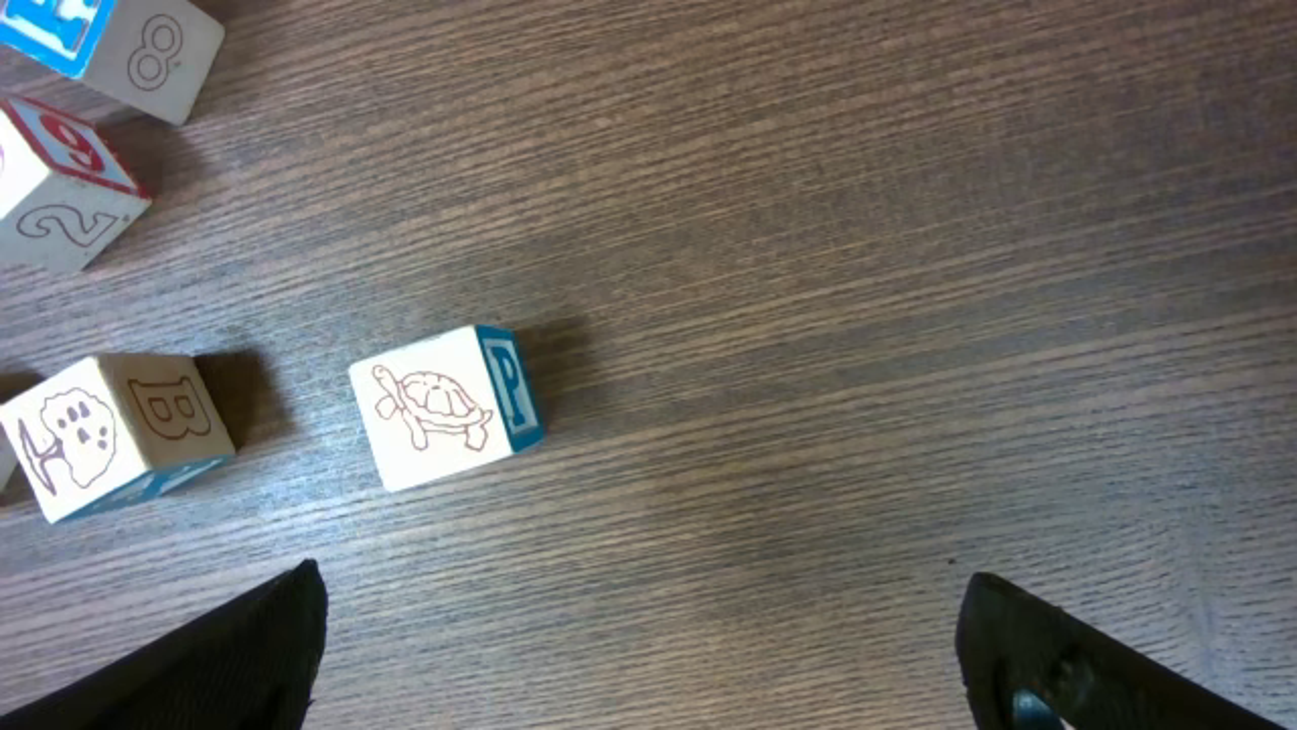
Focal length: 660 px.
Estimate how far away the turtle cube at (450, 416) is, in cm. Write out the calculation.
True span ~ 2.9 cm
Opposite edges: (425, 339), (467, 468)
Apparent span = sqrt((467 - 425)**2 + (468 - 339)**2) = 136 px
Distance from the camera = focal length * true span / apparent span = 660 * 2.9 / 136 = 14.1 cm
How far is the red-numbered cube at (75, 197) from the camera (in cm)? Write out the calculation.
True span ~ 4.0 cm
Opposite edges: (75, 118), (75, 270)
Apparent span = 270 - 118 = 152 px
Distance from the camera = focal length * true span / apparent span = 660 * 4.0 / 152 = 17.4 cm
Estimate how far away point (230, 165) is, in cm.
17.9
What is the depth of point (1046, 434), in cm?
15.9
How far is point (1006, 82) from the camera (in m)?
0.160
